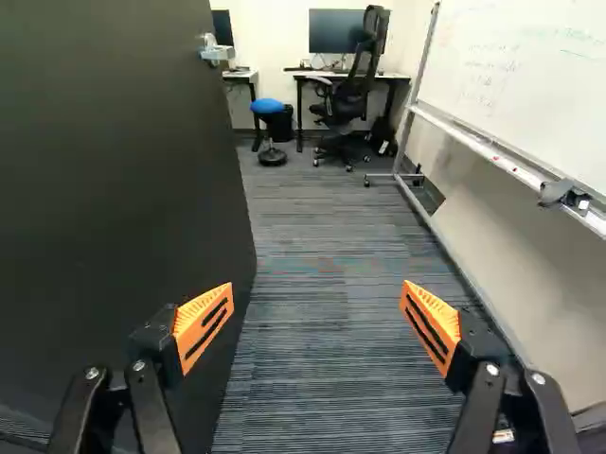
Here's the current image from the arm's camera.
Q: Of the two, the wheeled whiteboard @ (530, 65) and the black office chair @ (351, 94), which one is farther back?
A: The black office chair.
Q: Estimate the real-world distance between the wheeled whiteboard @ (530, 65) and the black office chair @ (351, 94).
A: 1.47 m.
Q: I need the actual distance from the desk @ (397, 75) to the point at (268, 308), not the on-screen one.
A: 2.83 m.
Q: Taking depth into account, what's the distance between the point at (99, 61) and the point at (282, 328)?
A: 1.04 m.
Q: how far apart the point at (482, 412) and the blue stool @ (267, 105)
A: 2.44 m.
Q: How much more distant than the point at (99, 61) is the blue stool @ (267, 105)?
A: 1.80 m.
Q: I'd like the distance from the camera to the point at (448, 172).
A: 1.78 m.
